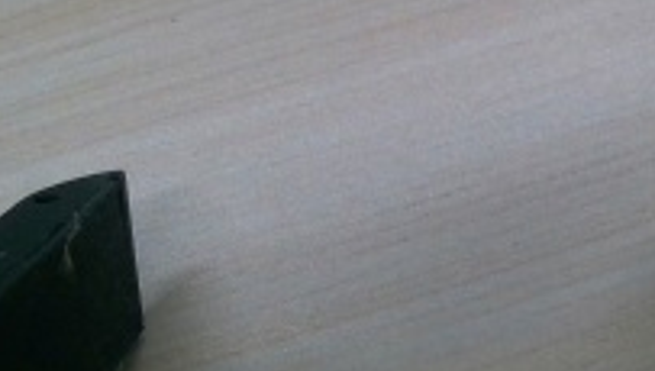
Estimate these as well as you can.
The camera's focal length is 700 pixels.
- Estimate the distance between the camera and pixel (314, 362).
a) 18.6 centimeters
b) 59.0 centimeters
c) 10.4 centimeters
d) 33.1 centimeters
- c
- Estimate the distance between the camera and pixel (433, 330).
a) 20.0 centimeters
b) 10.4 centimeters
c) 38.8 centimeters
- b
- Estimate the distance between the camera and pixel (617, 227).
a) 10.6 centimeters
b) 4.9 centimeters
c) 2.3 centimeters
d) 1.0 centimeters
- a
- Estimate the distance between the camera and pixel (124, 308).
a) 4.3 centimeters
b) 1.0 centimeters
c) 9.2 centimeters
d) 2.0 centimeters
- c
- Estimate the distance between the camera and pixel (72, 82).
a) 25.8 centimeters
b) 52.7 centimeters
c) 12.6 centimeters
d) 107.6 centimeters
- c
- Estimate the distance between the camera and pixel (446, 246).
a) 10.8 centimeters
b) 23.2 centimeters
c) 49.7 centimeters
- a
- Please report the distance between the lens and pixel (495, 127).
a) 11.4 centimeters
b) 20.7 centimeters
c) 3.5 centimeters
d) 6.3 centimeters
- a
